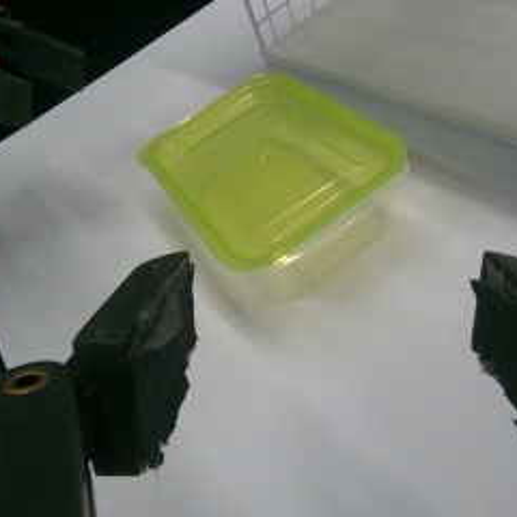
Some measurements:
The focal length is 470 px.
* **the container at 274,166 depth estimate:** 33.0 cm.
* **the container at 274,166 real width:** 11.5 cm.
